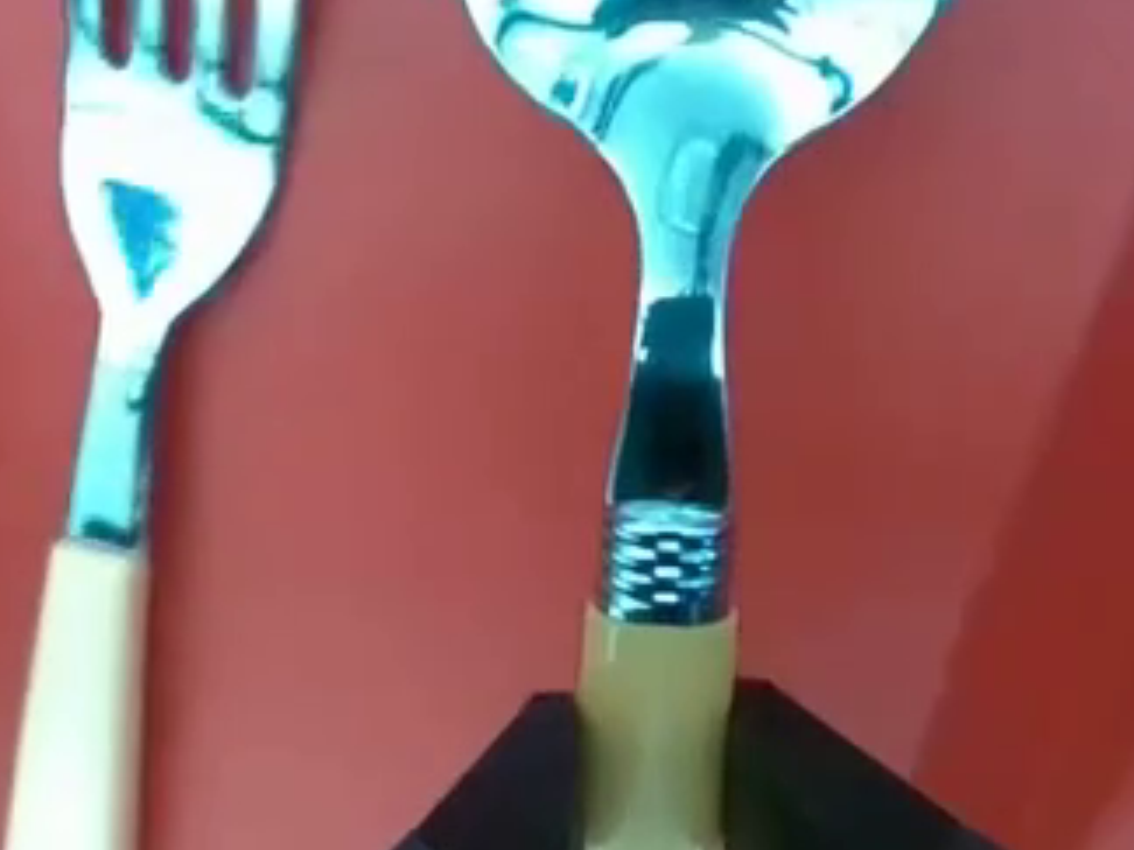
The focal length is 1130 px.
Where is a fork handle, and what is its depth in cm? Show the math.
Location: (71, 827)
Opposite edges: (18, 751), (137, 757)
Size in the image = √((137 - 18)² + (757 - 751)²) = 119 px
Physical size ≈ 1.4 cm
Depth = focal length · physical size / size in the image = 1130 · 1.4 / 119 = 13.3 cm
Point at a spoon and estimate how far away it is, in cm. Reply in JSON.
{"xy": [701, 26], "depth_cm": 9.2}
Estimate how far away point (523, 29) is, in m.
0.10
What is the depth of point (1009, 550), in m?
0.11
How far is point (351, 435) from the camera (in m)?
0.12
